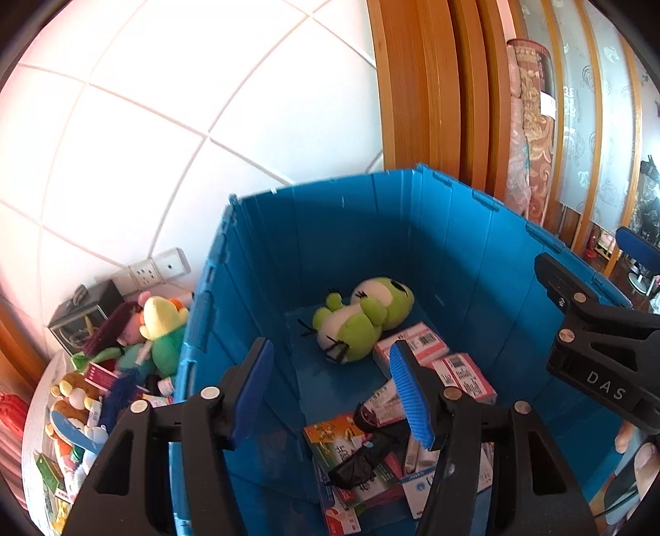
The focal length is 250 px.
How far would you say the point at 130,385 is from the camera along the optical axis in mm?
346

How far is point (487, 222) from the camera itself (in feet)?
1.031

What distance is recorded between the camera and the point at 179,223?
1.825ft

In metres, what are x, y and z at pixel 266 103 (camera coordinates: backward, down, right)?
(-0.479, -0.413, -0.146)

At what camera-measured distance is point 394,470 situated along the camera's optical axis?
0.876ft

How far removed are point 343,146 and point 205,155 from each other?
0.353m

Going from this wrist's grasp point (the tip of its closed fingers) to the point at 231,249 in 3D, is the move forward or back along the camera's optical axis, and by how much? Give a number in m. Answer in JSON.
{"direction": "forward", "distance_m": 0.171}

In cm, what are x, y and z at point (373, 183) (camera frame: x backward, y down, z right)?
(-48.1, -19.3, 9.2)

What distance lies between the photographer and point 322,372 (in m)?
0.452

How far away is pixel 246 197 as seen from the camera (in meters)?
0.445

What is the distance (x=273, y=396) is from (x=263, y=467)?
116 mm

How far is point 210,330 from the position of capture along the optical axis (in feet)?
0.587

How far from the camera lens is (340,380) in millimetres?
435

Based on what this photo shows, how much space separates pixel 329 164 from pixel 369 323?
0.433 meters

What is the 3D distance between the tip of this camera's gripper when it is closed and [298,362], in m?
0.375

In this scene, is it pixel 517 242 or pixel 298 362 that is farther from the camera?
pixel 298 362

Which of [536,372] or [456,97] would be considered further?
[456,97]

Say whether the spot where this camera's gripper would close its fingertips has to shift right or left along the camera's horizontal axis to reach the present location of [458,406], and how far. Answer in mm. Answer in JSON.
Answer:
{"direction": "right", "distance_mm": 43}

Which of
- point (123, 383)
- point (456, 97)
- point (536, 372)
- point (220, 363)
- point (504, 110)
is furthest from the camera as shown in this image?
point (504, 110)

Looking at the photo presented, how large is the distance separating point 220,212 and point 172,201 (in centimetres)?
13.1

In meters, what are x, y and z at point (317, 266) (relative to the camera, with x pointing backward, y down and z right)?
(-0.549, -0.028, -0.024)

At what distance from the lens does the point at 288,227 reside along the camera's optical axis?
49.2cm

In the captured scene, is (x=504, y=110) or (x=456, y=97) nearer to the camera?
(x=456, y=97)

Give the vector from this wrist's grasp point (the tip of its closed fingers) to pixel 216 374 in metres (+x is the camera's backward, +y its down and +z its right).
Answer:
(-0.031, 0.035, -0.081)

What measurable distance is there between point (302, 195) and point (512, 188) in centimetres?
75.9

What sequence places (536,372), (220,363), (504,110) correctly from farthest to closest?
1. (504,110)
2. (536,372)
3. (220,363)

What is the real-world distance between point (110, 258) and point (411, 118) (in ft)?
2.873
